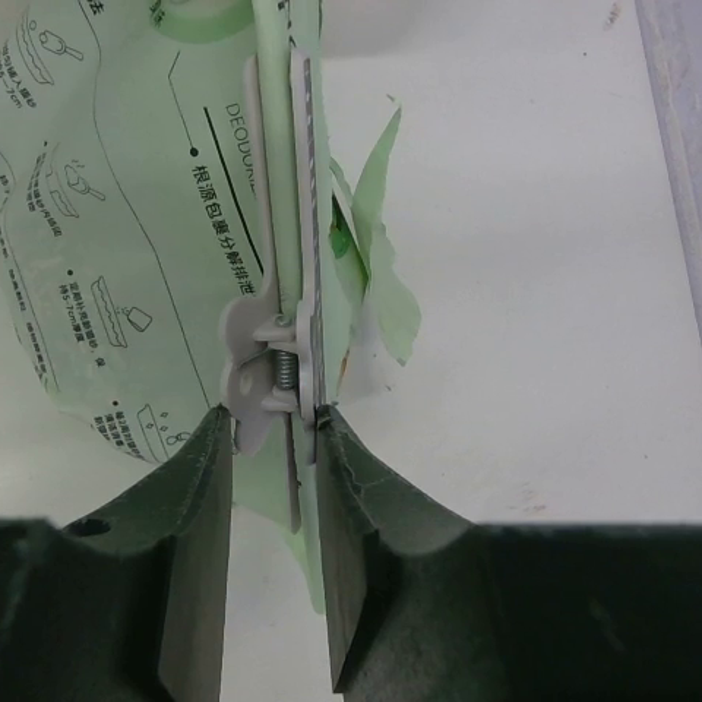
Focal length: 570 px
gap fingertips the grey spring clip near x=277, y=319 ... 2.7 centimetres
